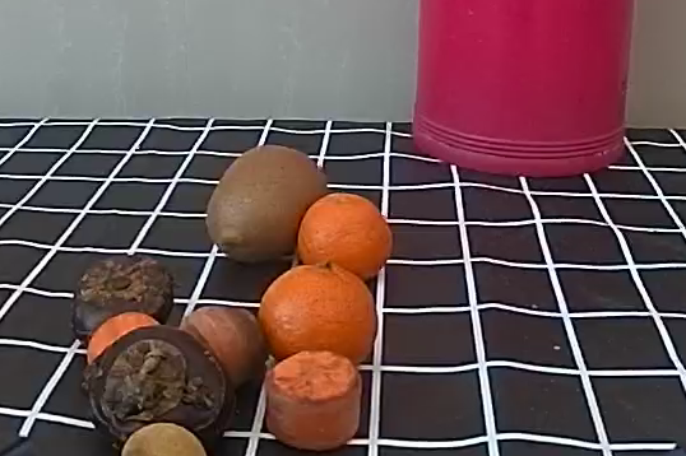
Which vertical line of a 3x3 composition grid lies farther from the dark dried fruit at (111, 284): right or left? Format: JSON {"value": "right"}
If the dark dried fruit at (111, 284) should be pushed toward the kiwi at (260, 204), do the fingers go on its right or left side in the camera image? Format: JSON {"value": "left"}
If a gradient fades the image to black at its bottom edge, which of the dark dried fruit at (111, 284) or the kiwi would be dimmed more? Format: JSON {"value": "the dark dried fruit"}
